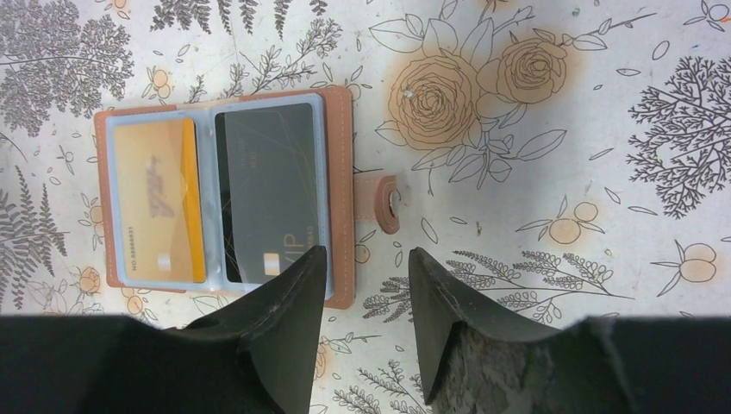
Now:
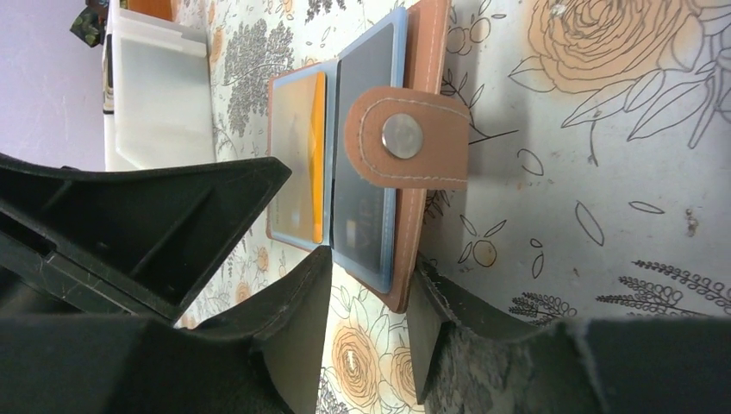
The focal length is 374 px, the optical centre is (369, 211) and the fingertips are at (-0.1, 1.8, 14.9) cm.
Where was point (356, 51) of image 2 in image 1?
[253, 112]
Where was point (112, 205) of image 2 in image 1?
out of view
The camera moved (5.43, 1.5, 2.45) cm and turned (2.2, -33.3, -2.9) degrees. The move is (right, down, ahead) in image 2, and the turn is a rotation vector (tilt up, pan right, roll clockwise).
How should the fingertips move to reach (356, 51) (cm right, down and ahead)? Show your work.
Same point in image 1: (253, 112)
Lens distortion: small
Without the rotation = (253, 112) rotated by (-2.2, 33.3, 2.9) degrees = (482, 128)
Shift in x = 482 - 356 = 126 px
Pixels from centre = 482 - 369 = 113 px
Depth = (focal length * move right - pixels from centre * move ahead) / shift = (374 * 5.43 - 113 * 2.45) / 126 = (2030.82 - 276.85) / 126 = 1753.97 / 126 = 13.9 cm
Right of the camera = (x - centre x) * depth / focal length = (356 - 369) * 13.9 / 374 = -0.5 cm
Down from the camera = (y - centre y) * depth / focal length = (51 - 211) * 13.9 / 374 = -5.9 cm
Offset = (right, down, depth) - fingertips = (-0.5, -5.9, 13.9) - (-0.1, 1.8, 14.9) = (-0.4, -7.7, -1.0) cm
Would closing now pinch that exact spot? no
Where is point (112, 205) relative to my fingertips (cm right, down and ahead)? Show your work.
Same point in image 1: out of view, so can't triangulate
Depth ~ 14.9 cm
Right of the camera ~ -10.4 cm
Down from the camera ~ -0.2 cm
Offset = (right, down, depth) - fingertips = (-10.4, -0.2, 14.9) - (-0.1, 1.8, 14.9) = (-10.3, -2.0, 0.0) cm
Would closing now pinch that exact spot? no
